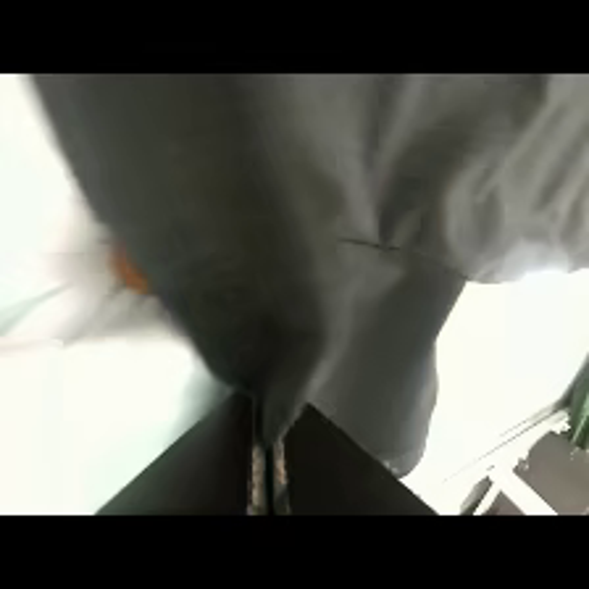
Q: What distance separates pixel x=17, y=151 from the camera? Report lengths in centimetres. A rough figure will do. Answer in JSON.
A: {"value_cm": 12}
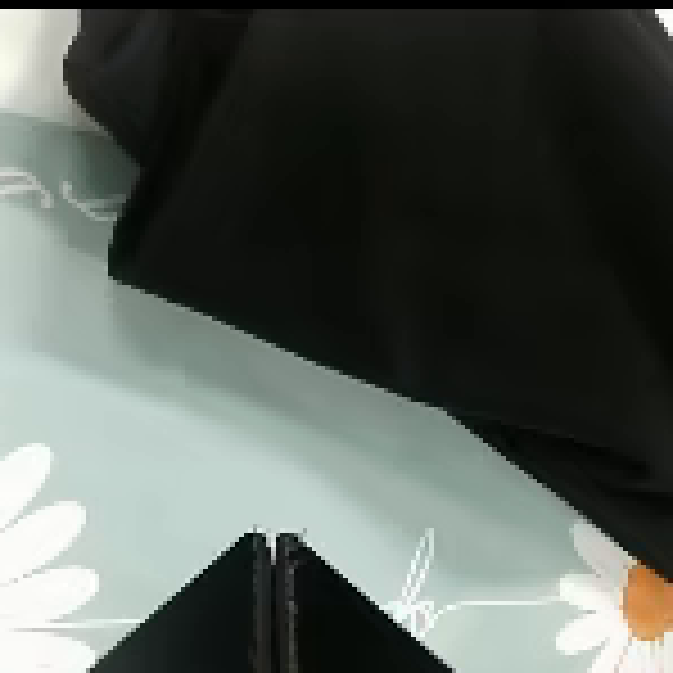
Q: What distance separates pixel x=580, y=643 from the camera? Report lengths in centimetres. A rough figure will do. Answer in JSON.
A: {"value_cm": 42}
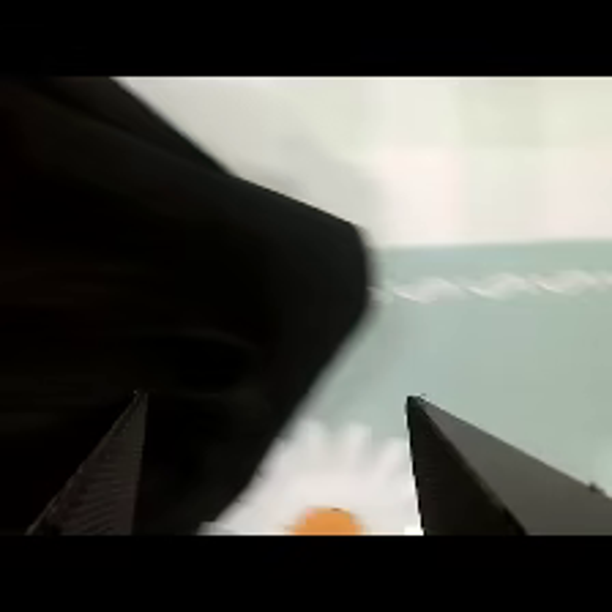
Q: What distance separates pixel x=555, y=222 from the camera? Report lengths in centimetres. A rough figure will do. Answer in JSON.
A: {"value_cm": 29}
